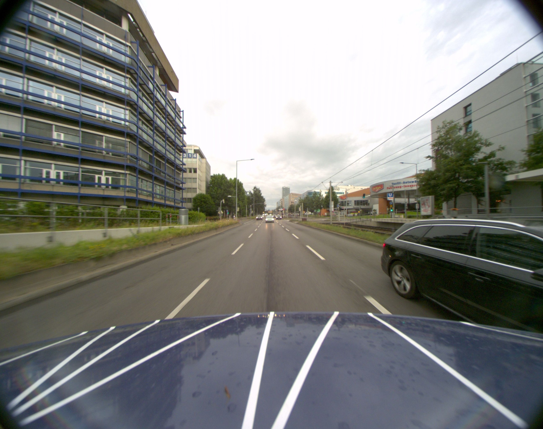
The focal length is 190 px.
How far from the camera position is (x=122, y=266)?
6.53 m

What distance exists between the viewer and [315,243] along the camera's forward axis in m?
10.9

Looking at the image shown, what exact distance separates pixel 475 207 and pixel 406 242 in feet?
147

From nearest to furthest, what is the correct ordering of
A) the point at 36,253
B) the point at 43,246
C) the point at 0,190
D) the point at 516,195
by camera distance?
1. the point at 36,253
2. the point at 43,246
3. the point at 0,190
4. the point at 516,195

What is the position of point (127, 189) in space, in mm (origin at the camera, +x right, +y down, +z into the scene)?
(-16939, -3163, 22204)

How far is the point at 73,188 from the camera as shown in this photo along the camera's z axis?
1939 centimetres

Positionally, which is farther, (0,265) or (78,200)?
(78,200)

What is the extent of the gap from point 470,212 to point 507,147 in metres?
11.9

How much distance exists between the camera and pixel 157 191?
29516mm

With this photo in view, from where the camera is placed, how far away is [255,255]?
318 inches

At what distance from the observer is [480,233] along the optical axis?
3.07m

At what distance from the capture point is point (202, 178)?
6810 cm

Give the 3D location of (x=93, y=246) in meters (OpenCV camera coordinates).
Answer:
(-6.45, 1.09, 6.89)

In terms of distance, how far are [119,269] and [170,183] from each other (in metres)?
29.2

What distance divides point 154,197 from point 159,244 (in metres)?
22.6

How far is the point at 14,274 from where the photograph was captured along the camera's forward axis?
404 cm

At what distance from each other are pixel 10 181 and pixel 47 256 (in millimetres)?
26256

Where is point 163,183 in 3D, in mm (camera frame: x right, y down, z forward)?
(-17539, -5370, 30744)

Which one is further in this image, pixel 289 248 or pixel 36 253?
pixel 289 248

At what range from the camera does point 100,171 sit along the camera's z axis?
20812 mm

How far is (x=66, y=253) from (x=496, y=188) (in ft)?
136

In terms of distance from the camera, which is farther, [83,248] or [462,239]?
[83,248]

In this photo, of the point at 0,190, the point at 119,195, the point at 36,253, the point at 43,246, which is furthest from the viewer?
the point at 119,195
